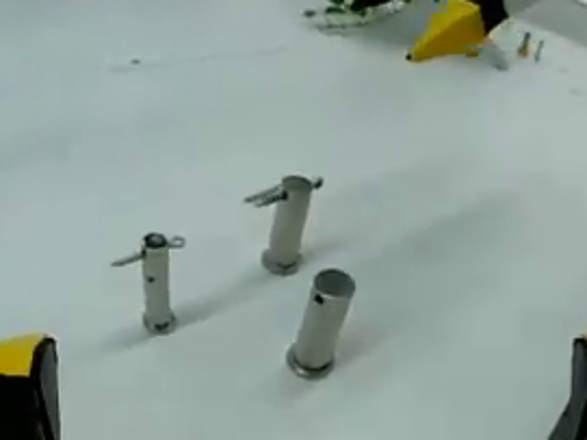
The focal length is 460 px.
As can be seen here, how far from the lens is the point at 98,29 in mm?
644

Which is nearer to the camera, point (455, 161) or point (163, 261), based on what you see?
point (163, 261)

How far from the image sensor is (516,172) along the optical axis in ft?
1.583

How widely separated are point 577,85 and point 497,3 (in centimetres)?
93.0

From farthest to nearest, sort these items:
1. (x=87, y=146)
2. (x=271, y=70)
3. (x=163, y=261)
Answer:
(x=271, y=70), (x=87, y=146), (x=163, y=261)

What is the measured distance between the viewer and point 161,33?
2.187ft

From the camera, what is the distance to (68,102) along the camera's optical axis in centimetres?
43.6

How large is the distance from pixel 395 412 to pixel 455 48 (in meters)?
0.210

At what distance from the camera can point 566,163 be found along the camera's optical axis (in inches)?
20.85

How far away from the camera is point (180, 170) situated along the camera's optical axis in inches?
14.87

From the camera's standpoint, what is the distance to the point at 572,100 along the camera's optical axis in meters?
0.806

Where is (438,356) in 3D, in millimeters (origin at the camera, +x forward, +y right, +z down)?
(265, 87, 86)

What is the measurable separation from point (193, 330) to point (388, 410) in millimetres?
116

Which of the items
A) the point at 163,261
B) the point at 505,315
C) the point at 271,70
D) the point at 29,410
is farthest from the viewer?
the point at 271,70

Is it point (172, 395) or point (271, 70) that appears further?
point (271, 70)

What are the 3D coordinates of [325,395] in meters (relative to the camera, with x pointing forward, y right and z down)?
(0.234, 0.017, 0.095)

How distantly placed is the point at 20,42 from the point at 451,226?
624mm

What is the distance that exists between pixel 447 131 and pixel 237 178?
294 mm

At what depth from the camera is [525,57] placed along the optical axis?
1045 mm

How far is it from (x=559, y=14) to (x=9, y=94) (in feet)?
8.207

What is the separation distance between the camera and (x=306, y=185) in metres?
0.273

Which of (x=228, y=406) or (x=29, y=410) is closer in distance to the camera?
(x=29, y=410)

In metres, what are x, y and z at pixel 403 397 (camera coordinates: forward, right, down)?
(0.238, 0.060, 0.100)
